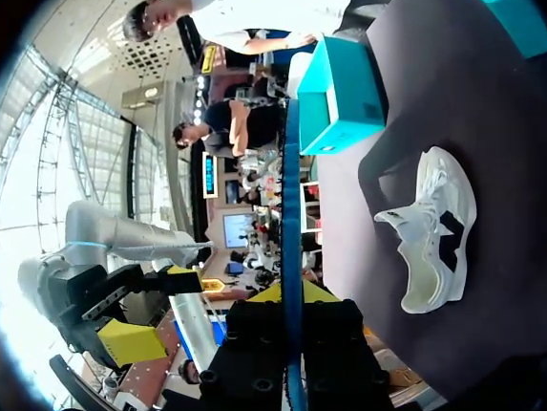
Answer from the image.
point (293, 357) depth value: 70 mm
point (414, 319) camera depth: 336 mm
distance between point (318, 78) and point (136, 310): 5725 mm
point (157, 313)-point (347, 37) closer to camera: point (347, 37)
